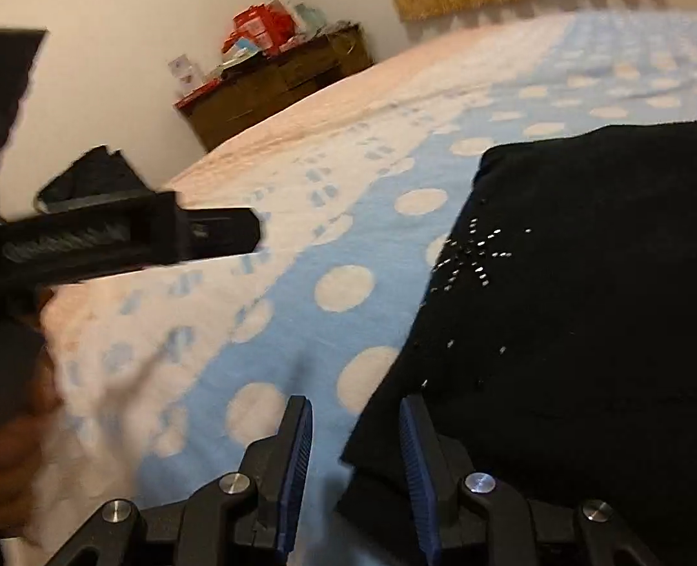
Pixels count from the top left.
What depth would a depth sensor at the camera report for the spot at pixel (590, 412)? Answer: approximately 8.4 cm
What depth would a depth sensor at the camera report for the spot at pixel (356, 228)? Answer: approximately 22.7 cm
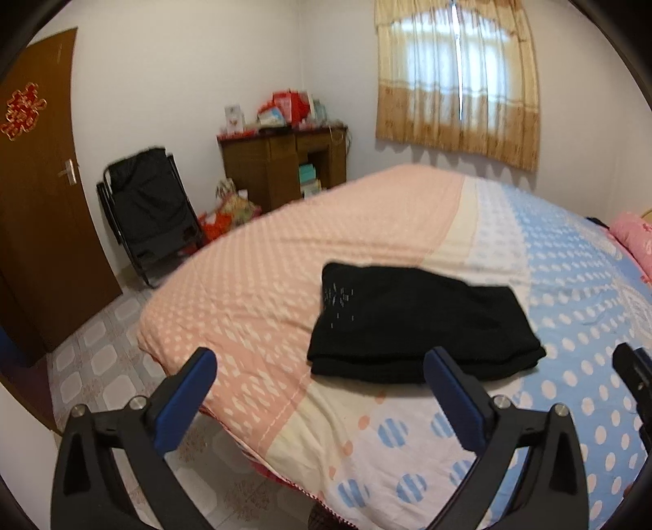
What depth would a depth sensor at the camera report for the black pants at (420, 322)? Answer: approximately 23.6 cm
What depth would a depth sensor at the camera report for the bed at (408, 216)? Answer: approximately 57.8 cm
